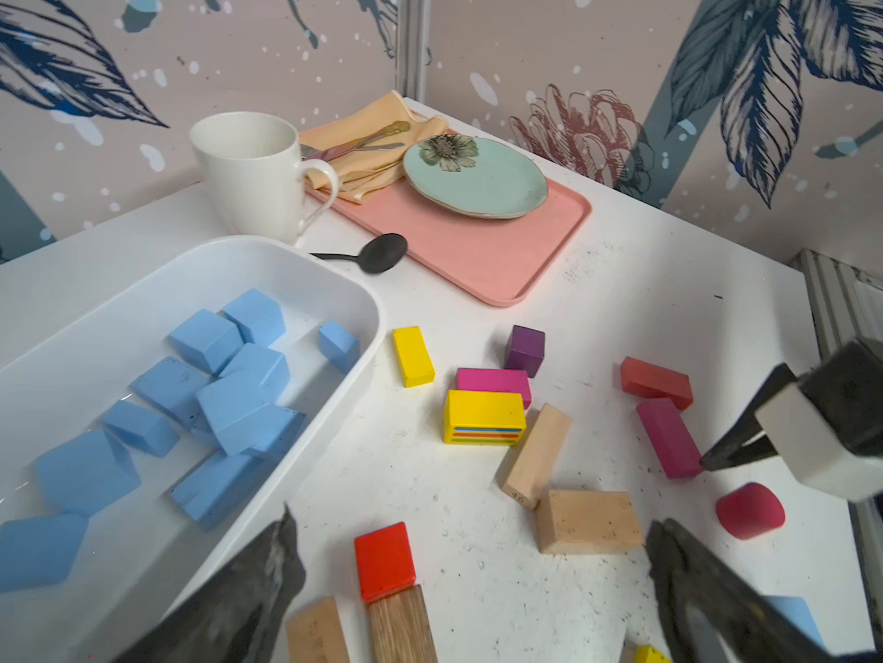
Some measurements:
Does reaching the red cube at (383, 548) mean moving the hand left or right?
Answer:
Left
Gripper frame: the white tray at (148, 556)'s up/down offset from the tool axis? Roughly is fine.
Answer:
Down by 118 mm
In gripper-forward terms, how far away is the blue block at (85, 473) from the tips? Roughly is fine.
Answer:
87 mm
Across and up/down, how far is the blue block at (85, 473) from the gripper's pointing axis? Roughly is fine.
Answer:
Left by 214 mm; down by 74 mm
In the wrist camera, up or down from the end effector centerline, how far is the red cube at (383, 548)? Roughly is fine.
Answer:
Down by 111 mm
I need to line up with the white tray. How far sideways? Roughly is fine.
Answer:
Left by 184 mm
